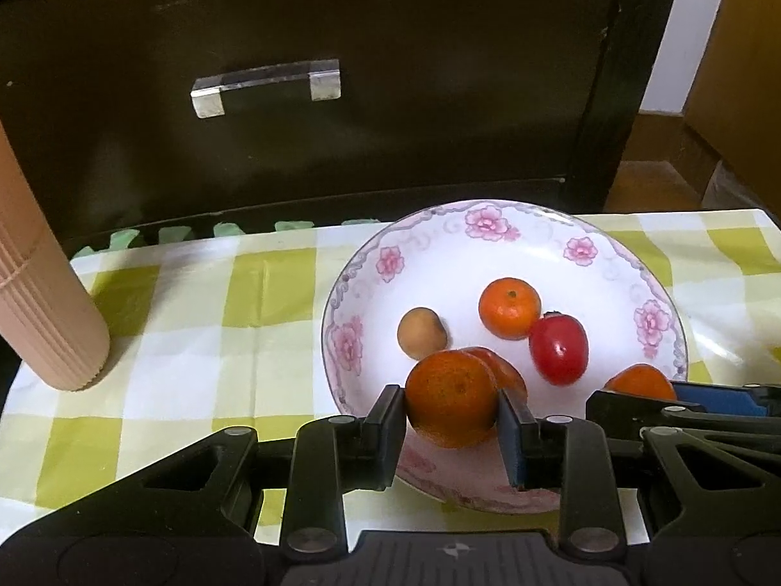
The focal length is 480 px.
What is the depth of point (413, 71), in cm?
27.9
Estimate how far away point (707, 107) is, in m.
0.765
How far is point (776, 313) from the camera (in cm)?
27.7
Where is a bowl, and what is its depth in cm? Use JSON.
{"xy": [437, 258], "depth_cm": 27.8}
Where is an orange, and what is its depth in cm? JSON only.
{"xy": [508, 304], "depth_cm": 24.2}
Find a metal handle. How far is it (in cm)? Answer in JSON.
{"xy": [309, 79], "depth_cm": 24.7}
